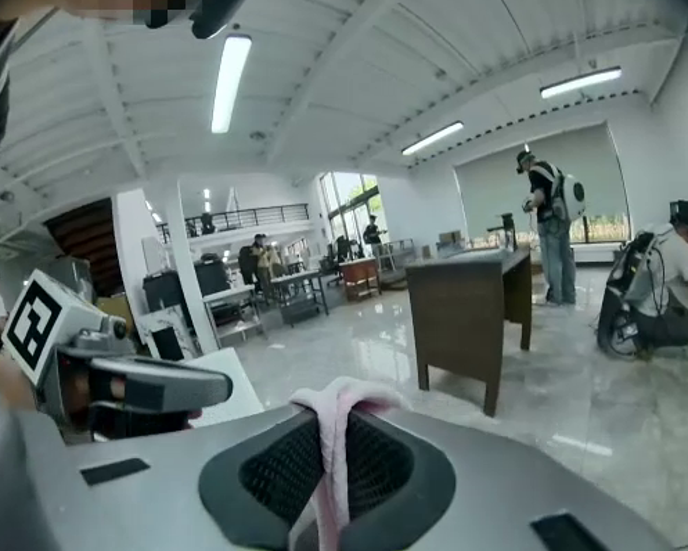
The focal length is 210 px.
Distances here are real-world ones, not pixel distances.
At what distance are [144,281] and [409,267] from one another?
3458 mm

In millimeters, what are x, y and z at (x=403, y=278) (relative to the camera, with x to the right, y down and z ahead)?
(1293, 62, 4432)

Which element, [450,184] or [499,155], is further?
[450,184]

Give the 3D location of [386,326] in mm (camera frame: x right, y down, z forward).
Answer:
(502, 581, 2337)

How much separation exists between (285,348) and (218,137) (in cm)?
295.5

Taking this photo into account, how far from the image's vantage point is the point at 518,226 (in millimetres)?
3646

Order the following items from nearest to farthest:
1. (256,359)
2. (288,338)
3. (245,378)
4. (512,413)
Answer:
1. (245,378)
2. (512,413)
3. (256,359)
4. (288,338)

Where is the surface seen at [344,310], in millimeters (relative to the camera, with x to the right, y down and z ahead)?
(1, 591, 3447)

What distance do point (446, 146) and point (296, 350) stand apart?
198.26 inches

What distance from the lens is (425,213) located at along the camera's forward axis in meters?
5.205

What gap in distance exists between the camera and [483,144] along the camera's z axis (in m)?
3.624

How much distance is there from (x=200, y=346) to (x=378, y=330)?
2.460 metres

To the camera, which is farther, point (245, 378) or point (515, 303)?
point (515, 303)

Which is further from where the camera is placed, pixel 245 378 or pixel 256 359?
pixel 256 359

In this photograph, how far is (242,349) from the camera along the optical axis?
8.063 ft

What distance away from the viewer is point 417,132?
301.2 cm

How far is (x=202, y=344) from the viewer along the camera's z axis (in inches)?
96.32

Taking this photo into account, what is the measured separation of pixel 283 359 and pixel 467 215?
4.951 m

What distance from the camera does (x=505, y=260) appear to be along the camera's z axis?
70.1 centimetres

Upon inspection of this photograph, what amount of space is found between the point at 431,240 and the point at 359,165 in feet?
8.596

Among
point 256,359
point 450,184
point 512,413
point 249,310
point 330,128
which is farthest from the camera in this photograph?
point 450,184

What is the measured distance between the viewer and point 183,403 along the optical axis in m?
0.103

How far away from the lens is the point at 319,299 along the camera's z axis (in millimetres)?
4083
